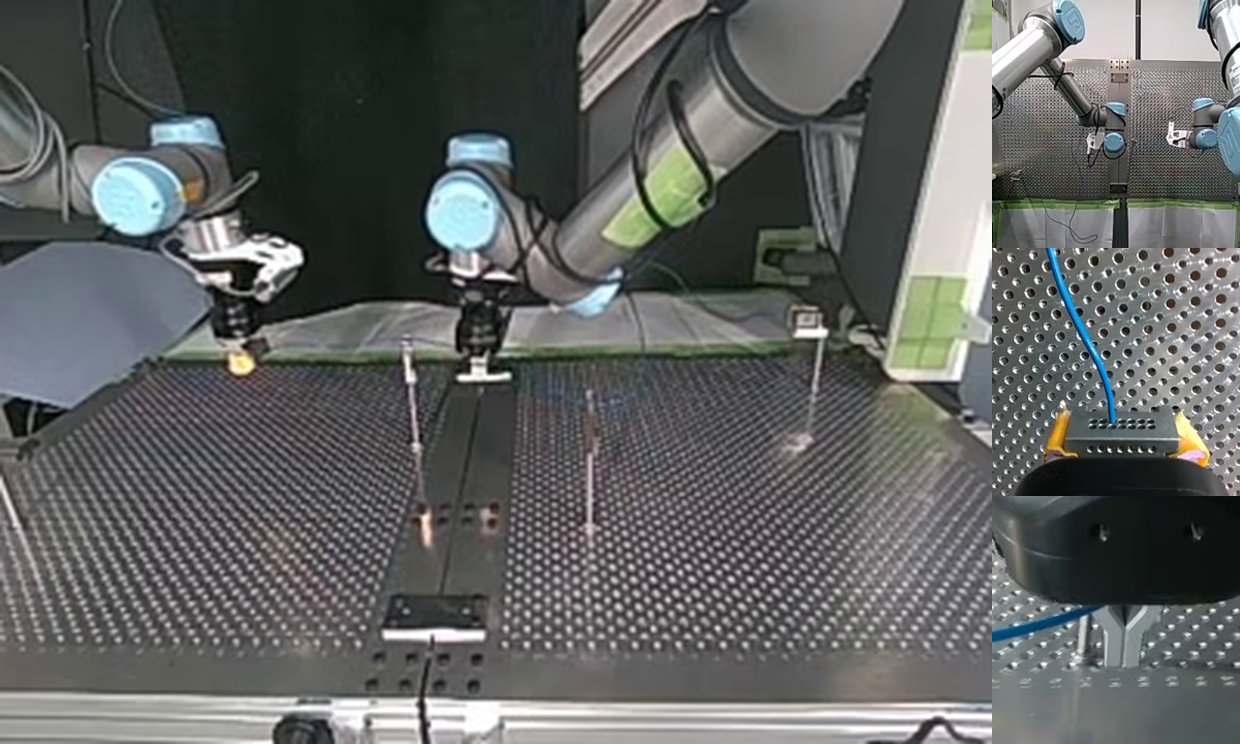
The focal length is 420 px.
Tell me the distance from the viewpoint to the thin post at (x=1084, y=641).
[A] 28.5 cm [B] 51.0 cm
Answer:
A
Tell me the distance from the viewpoint to the surface at (x=1070, y=721).
[A] 25.5 cm [B] 48.6 cm
Answer:
A
Q: distance between the thin post at (x=1084, y=641) and the surface at (x=1118, y=725)?
[A] 11.2 cm [B] 6.1 cm
Answer:
B
Estimate depth: the surface at (x=1083, y=708).
[A] 26.4 cm [B] 13.8 cm
Answer:
A
From the surface at (x=1083, y=708), how far is the surface at (x=1132, y=716)?
[A] 6.7 cm [B] 3.1 cm
Answer:
B
What's the as-the-crow-flies distance from the surface at (x=1196, y=726) to the surface at (x=1070, y=721)?
[A] 7.8 cm [B] 5.2 cm
Answer:
A
Estimate depth: the surface at (x=1130, y=725).
[A] 25.9 cm [B] 12.7 cm [C] 6.2 cm
Answer:
A
